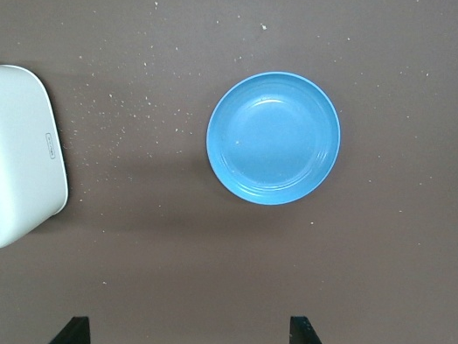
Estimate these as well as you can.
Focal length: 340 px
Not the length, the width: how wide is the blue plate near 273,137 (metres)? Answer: 0.198 m
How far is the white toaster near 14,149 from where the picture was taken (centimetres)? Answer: 40.5 cm
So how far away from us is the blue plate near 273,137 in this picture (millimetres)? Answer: 518 mm
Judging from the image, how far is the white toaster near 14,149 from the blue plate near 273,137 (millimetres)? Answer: 351 mm
